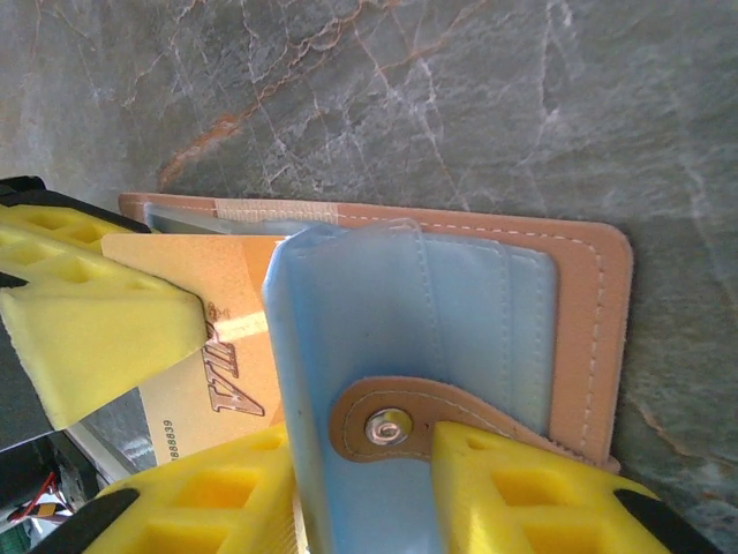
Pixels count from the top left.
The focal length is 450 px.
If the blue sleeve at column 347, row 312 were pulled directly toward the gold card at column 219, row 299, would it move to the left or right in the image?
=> left
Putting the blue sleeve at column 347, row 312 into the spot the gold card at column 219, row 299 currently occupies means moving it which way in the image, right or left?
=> left
